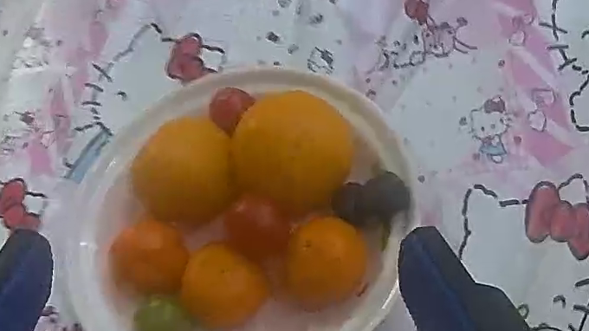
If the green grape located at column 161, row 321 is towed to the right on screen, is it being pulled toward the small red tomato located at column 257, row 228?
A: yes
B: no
A
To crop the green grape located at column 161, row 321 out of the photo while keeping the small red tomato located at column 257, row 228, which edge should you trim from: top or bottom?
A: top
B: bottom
B
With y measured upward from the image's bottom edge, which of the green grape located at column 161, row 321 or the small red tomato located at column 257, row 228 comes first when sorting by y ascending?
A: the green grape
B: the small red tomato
A
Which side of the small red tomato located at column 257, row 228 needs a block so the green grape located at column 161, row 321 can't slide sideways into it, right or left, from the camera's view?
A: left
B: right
A
